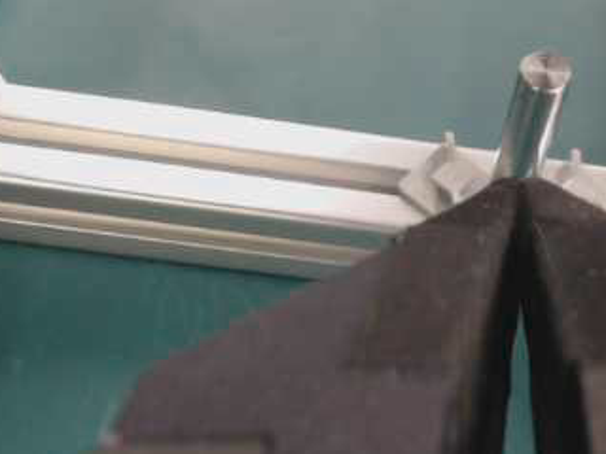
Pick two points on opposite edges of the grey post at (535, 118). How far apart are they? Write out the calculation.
True size ≈ 1.1 cm
Opposite edges: (508, 111), (554, 123)
Size in the image = sqrt((554 - 508)^2 + (123 - 111)^2) = 48 px
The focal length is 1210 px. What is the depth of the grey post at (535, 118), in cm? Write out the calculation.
Depth = focal length * true size / size in the image = 1210 * 1.1 / 48 = 27.7 cm
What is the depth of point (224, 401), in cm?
7.8
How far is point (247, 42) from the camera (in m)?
0.363
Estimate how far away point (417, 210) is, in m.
0.308
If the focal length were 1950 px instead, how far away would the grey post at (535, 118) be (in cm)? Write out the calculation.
Depth = focal length * true size / size in the image = 1950 * 1.1 / 48 = 44.7 cm
